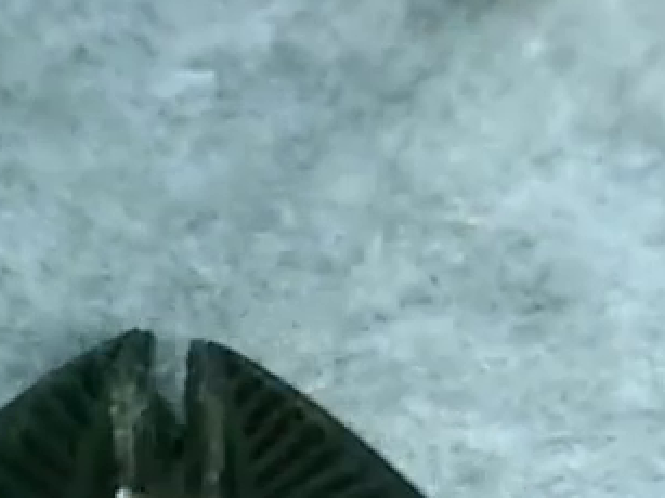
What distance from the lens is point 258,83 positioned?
3.96 inches

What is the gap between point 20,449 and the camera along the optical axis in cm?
9.8

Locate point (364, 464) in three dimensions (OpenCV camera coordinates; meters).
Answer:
(0.003, 0.022, 0.102)

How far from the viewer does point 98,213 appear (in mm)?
109

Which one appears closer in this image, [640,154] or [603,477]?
[640,154]

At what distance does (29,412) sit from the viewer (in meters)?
0.103

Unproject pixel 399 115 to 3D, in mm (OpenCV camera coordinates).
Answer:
(7, -14, 103)

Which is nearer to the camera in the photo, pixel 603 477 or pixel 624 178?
pixel 624 178

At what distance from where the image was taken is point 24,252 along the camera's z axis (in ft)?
0.367

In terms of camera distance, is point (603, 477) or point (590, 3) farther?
point (603, 477)

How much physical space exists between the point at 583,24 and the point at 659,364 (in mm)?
45

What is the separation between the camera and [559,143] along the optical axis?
105 mm

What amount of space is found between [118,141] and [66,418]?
0.030 m

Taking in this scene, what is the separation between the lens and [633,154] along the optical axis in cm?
10.5

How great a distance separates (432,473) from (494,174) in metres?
0.046

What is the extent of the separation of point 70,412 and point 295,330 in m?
0.029

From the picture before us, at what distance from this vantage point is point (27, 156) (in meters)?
0.105

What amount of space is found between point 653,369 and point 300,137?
0.170 ft

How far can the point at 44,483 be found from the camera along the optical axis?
0.313 feet

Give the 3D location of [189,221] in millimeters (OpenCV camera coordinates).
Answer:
(-16, -3, 110)

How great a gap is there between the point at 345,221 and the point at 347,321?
0.014 m
